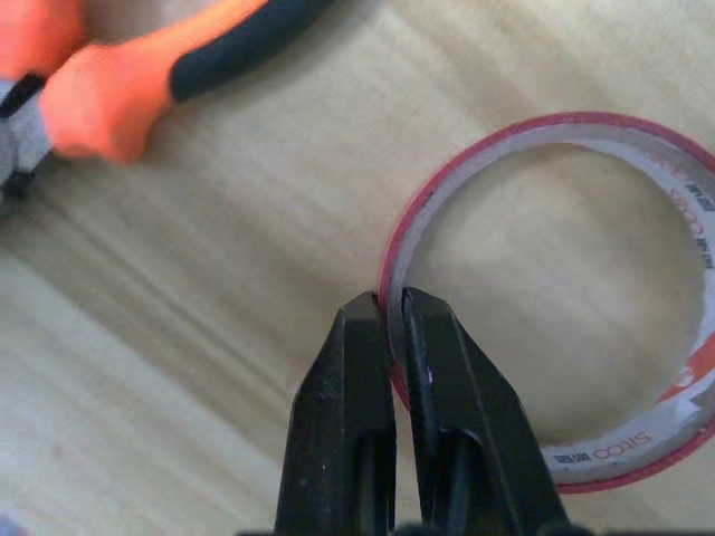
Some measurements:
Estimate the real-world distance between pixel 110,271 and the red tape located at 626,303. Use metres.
I get 0.126 metres.

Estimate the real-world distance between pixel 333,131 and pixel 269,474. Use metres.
I get 0.090 metres.

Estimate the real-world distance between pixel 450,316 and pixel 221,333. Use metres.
I get 0.059 metres.

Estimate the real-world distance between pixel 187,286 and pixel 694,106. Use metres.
I get 0.124 metres.

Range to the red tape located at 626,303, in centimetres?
Somewhere near 10.7 centimetres.

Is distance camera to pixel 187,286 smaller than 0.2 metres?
Yes.

